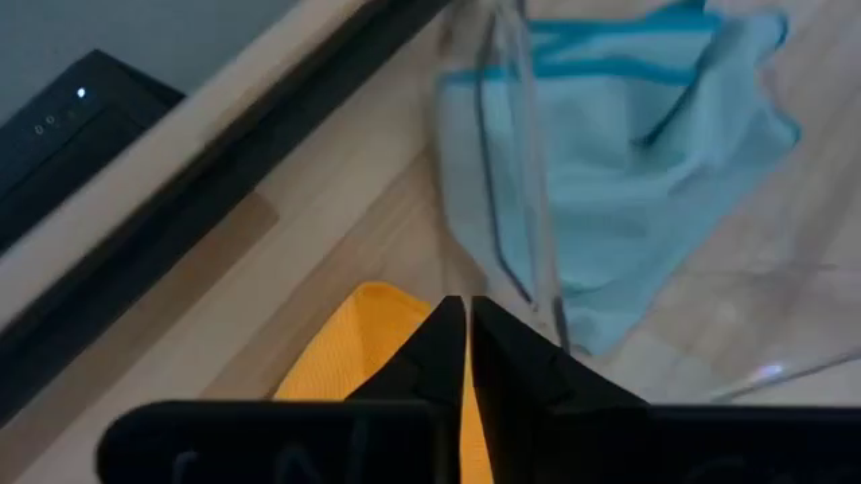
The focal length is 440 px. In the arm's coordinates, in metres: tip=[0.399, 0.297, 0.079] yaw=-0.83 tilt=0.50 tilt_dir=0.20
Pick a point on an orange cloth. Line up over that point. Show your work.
Orange cloth: pixel (374, 321)
Spot straight below the gripper: (405, 304)
Error right in the picture ~ -0.014 m
Error up in the picture ~ -0.006 m
Picture right, in the arm's axes = (cos(yaw), sin(yaw)) = (cos(-0.83), sin(-0.83)) = (0.675, -0.738)
Picture up, in the arm's axes = (-sin(yaw), cos(yaw)) = (0.738, 0.675)
Move = error right * picture right + error up * picture up = -0.014 * (0.675, -0.738) + (-0.006) * (0.738, 0.675) = (-0.014, 0.006) m
New position = tip + move = (0.399, 0.297) + (-0.014, 0.006) = (0.385, 0.303) m
Length of the move = sqrt((-0.014)**2 + 0.006**2) = 0.015 m
Lined up before moving (within 0.02 m)? 0.015 < 0.02, so yes
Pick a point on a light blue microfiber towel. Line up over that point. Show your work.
Light blue microfiber towel: pixel (667, 135)
Spot straight below the gripper: (405, 304)
Error right in the picture ~ 0.131 m
Error up in the picture ~ 0.082 m
Picture right, in the arm's axes = (cos(yaw), sin(yaw)) = (cos(-0.83), sin(-0.83)) = (0.675, -0.738)
Picture up, in the arm's axes = (-sin(yaw), cos(yaw)) = (0.738, 0.675)
Move = error right * picture right + error up * picture up = 0.131 * (0.675, -0.738) + 0.082 * (0.738, 0.675) = (0.149, -0.041) m
New position = tip + move = (0.399, 0.297) + (0.149, -0.041) = (0.548, 0.256) m
Length of the move = sqrt(0.149**2 + (-0.041)**2) = 0.155 m
Lined up before moving (within 0.02 m)? 0.155 >= 0.02, so no
